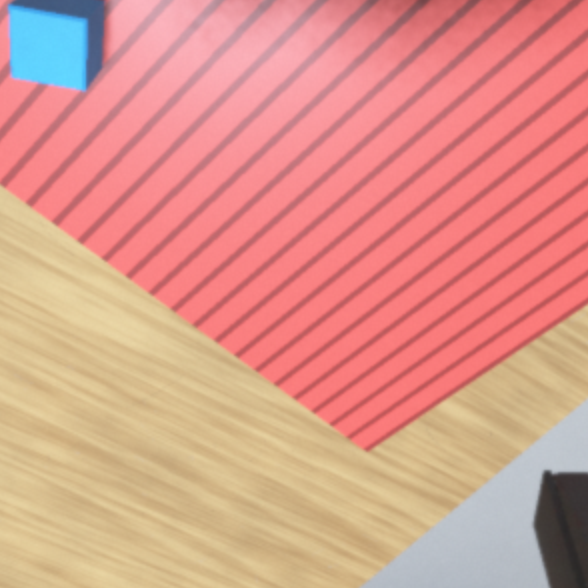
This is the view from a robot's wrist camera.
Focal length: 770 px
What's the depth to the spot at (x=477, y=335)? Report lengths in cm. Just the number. 39.3
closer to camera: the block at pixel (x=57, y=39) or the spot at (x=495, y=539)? block at pixel (x=57, y=39)
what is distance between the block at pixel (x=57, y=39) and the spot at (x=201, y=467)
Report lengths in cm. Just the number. 26.3
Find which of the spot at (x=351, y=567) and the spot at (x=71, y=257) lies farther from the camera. spot at (x=351, y=567)
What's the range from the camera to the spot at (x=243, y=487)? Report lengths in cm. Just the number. 46.8
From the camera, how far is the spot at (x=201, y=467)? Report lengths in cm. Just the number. 45.9
